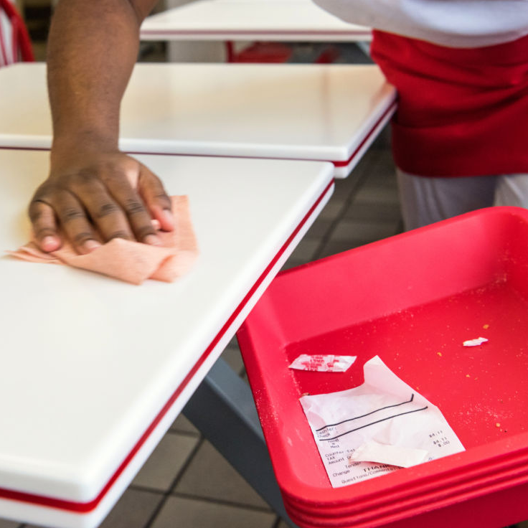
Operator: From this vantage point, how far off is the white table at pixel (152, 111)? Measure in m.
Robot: Approximately 1.37 metres.
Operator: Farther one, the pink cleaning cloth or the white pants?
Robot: The white pants.
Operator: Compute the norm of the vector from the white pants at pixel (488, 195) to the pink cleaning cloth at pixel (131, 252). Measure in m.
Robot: Approximately 0.65 metres.
